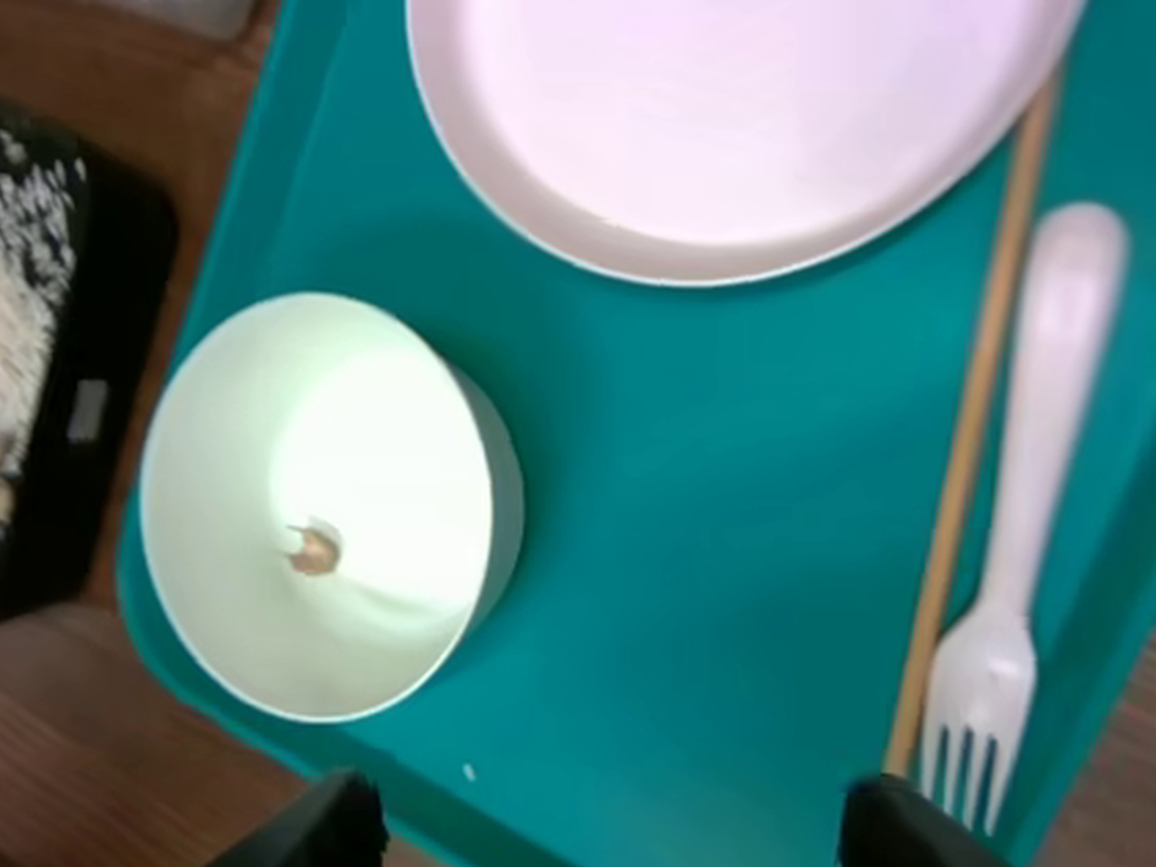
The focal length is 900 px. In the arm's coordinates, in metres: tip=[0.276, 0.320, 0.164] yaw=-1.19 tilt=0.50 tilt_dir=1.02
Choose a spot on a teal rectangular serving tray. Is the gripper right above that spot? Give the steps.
Teal rectangular serving tray: at (730, 606)
Going straight down, the gripper lands at: (792, 599)
Gap right in the picture ~ -0.017 m
Gap up in the picture ~ -0.003 m
Picture right, in the arm's axes = (cos(yaw), sin(yaw)) = (cos(-1.19), sin(-1.19)) = (0.372, -0.928)
Picture up, in the arm's axes = (-sin(yaw), cos(yaw)) = (0.928, 0.372)
Move = gap right * picture right + gap up * picture up = -0.017 * (0.372, -0.928) + (-0.003) * (0.928, 0.372) = (-0.009, 0.015) m
Target = tip + move = (0.276, 0.320) + (-0.009, 0.015) = (0.267, 0.335) m
Length of the move = sqrt((-0.009)**2 + 0.015**2) = 0.017 m
Lined up (within 0.02 m)? 0.017 < 0.02, so yes
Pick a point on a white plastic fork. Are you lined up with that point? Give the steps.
White plastic fork: at (1025, 524)
Going straight down, the gripper lands at: (792, 599)
Gap right in the picture ~ 0.058 m
Gap up in the picture ~ 0.023 m
Picture right, in the arm's axes = (cos(yaw), sin(yaw)) = (cos(-1.19), sin(-1.19)) = (0.372, -0.928)
Picture up, in the arm's axes = (-sin(yaw), cos(yaw)) = (0.928, 0.372)
Move = gap right * picture right + gap up * picture up = 0.058 * (0.372, -0.928) + 0.023 * (0.928, 0.372) = (0.043, -0.045) m
Target = tip + move = (0.276, 0.320) + (0.043, -0.045) = (0.319, 0.275) m
Length of the move = sqrt(0.043**2 + (-0.045)**2) = 0.062 m
Lined up (within 0.02 m)? 0.062 >= 0.02, so no
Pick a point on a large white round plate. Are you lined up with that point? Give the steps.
Large white round plate: at (730, 111)
Going straight down, the gripper lands at: (792, 599)
Gap right in the picture ~ -0.019 m
Gap up in the picture ~ 0.137 m
Picture right, in the arm's axes = (cos(yaw), sin(yaw)) = (cos(-1.19), sin(-1.19)) = (0.372, -0.928)
Picture up, in the arm's axes = (-sin(yaw), cos(yaw)) = (0.928, 0.372)
Move = gap right * picture right + gap up * picture up = -0.019 * (0.372, -0.928) + 0.137 * (0.928, 0.372) = (0.120, 0.069) m
Target = tip + move = (0.276, 0.320) + (0.120, 0.069) = (0.396, 0.389) m
Length of the move = sqrt(0.120**2 + 0.069**2) = 0.138 m
Lined up (within 0.02 m)? 0.138 >= 0.02, so no
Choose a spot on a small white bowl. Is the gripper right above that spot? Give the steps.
Small white bowl: at (331, 510)
Going straight down, the gripper lands at: (792, 599)
Gap right in the picture ~ -0.152 m
Gap up in the picture ~ 0.022 m
Picture right, in the arm's axes = (cos(yaw), sin(yaw)) = (cos(-1.19), sin(-1.19)) = (0.372, -0.928)
Picture up, in the arm's axes = (-sin(yaw), cos(yaw)) = (0.928, 0.372)
Move = gap right * picture right + gap up * picture up = -0.152 * (0.372, -0.928) + 0.022 * (0.928, 0.372) = (-0.036, 0.149) m
Target = tip + move = (0.276, 0.320) + (-0.036, 0.149) = (0.240, 0.469) m
Length of the move = sqrt((-0.036)**2 + 0.149**2) = 0.153 m
Lined up (within 0.02 m)? 0.153 >= 0.02, so no
